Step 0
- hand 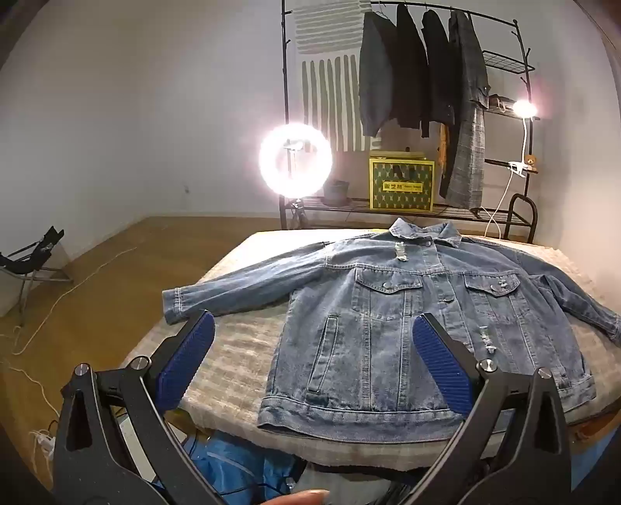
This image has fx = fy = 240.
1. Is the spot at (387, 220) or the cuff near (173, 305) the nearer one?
the cuff near (173, 305)
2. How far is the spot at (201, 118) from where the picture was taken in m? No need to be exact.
approximately 1.7 m
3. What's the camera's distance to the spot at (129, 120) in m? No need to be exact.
approximately 1.8 m
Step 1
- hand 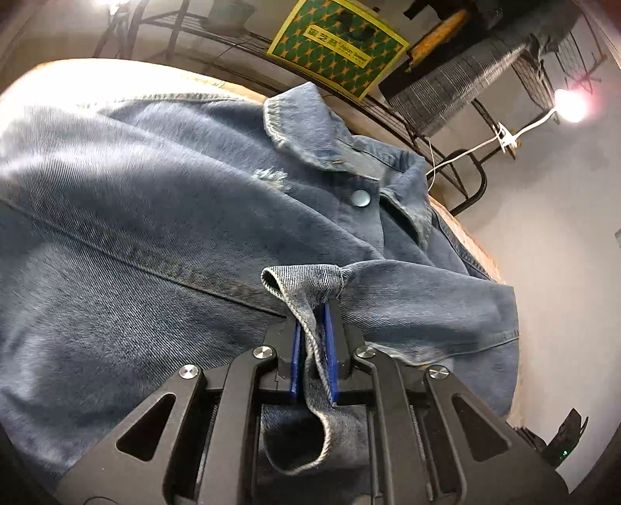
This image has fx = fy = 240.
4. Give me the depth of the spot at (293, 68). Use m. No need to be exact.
approximately 0.6 m
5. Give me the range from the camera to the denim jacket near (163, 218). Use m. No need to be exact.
approximately 0.1 m
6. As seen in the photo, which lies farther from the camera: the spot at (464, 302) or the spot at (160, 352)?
the spot at (464, 302)
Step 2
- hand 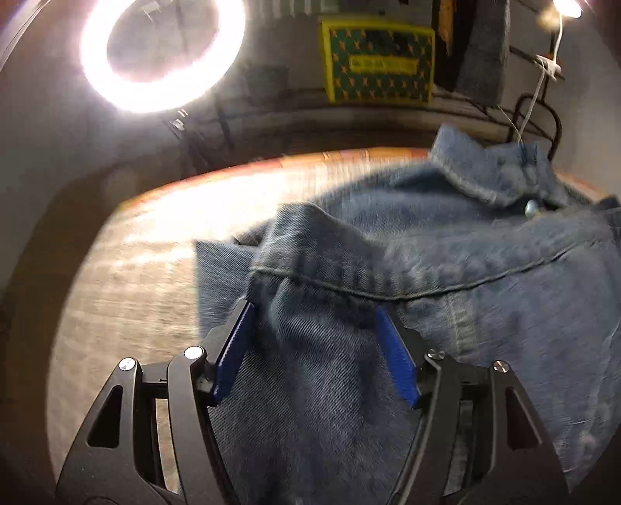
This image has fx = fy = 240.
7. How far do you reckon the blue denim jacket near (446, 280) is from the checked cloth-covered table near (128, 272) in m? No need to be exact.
approximately 0.3 m
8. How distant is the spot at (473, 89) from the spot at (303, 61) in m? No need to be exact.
approximately 0.6 m
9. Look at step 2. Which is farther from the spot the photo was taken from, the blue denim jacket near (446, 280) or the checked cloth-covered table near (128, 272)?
the checked cloth-covered table
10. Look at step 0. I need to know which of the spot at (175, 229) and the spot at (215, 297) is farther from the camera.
the spot at (175, 229)
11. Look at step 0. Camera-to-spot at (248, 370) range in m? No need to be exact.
approximately 0.3 m
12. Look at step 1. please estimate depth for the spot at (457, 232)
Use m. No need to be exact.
approximately 0.4 m
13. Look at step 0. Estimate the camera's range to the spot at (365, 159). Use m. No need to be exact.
approximately 1.2 m
